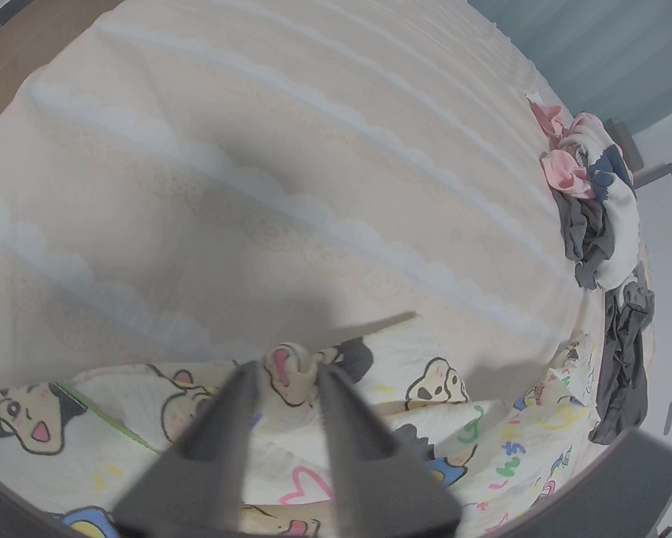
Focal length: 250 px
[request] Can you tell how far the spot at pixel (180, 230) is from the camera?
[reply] approx. 9.3cm
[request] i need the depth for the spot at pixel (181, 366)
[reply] approx. 8.5cm
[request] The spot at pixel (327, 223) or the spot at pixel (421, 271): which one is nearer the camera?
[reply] the spot at pixel (327, 223)
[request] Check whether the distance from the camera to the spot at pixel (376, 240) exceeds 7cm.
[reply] yep
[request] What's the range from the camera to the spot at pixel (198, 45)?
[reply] approx. 10.9cm
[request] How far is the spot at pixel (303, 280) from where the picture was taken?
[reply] approx. 11.5cm
